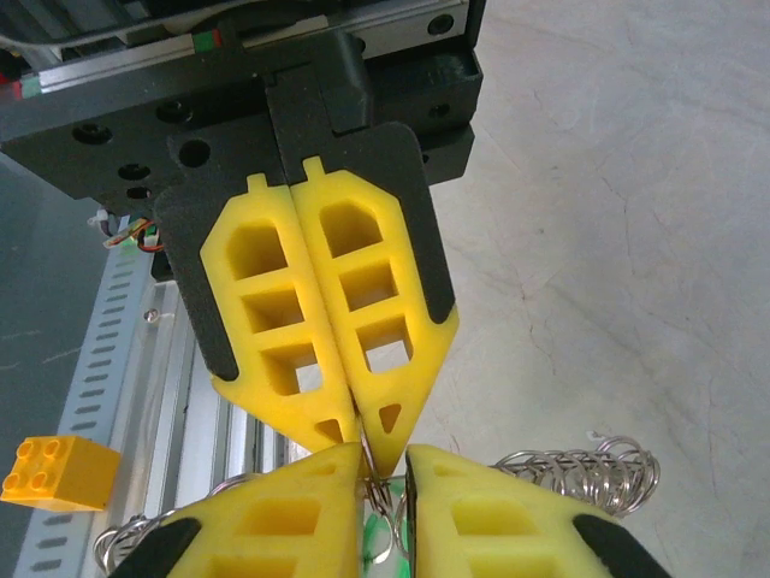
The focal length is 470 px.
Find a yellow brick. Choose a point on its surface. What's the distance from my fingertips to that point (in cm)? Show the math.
Where the fingertips would meet: at (387, 469), depth ~ 9.3 cm
Yellow brick: at (63, 472), depth ~ 23.8 cm
Ahead = object depth - fingertip depth = 23.8 - 9.3 = 14.5 cm
Right of the fingertips ~ -16.2 cm
Down from the fingertips ~ 5.7 cm
Distance = sqrt(ahead**2 + right**2 + down**2) = sqrt(14.5**2 + (-16.2)**2 + 5.7**2) = 22.5 cm
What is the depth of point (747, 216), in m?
0.29
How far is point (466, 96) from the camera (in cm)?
11.9
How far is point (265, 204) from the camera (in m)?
0.09
